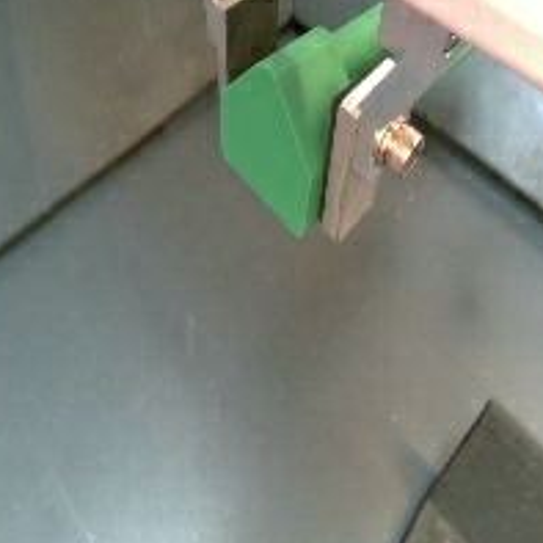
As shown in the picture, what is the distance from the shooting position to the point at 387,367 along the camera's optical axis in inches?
8.28

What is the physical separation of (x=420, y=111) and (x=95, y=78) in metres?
0.20

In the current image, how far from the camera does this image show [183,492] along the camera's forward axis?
0.18 m

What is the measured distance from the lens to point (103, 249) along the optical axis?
0.23 m

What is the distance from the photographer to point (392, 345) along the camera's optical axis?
0.21m

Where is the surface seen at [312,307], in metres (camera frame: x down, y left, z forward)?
(0.014, -0.021, 0.221)

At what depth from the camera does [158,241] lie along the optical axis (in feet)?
0.76

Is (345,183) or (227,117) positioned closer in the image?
(345,183)

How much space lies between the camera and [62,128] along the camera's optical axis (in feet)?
0.74

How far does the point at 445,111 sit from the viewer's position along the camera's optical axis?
26.7cm

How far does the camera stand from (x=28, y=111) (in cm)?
21.7

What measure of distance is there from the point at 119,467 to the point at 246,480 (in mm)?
54

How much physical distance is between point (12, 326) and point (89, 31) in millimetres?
124

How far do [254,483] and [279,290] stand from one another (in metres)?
0.07

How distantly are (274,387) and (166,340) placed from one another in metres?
0.05

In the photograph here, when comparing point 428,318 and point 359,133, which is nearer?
point 359,133

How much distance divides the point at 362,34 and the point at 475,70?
0.14 m

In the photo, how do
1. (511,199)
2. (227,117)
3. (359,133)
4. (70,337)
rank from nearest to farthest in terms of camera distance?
(359,133)
(227,117)
(70,337)
(511,199)

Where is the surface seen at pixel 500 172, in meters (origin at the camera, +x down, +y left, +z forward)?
(-0.044, -0.136, 0.255)

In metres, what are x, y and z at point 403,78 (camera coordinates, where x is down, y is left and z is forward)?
(-0.034, -0.031, 0.101)

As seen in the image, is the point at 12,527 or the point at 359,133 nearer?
the point at 359,133

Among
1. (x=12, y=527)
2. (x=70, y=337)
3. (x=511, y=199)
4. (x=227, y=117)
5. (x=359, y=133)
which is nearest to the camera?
(x=359, y=133)

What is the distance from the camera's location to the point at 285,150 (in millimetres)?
132
